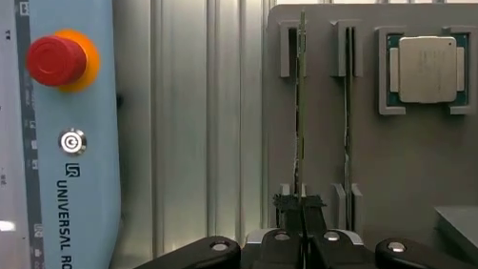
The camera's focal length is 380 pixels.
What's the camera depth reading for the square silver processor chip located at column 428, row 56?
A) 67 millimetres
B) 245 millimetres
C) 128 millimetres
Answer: B
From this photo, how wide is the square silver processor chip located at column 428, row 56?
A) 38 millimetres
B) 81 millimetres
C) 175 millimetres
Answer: A
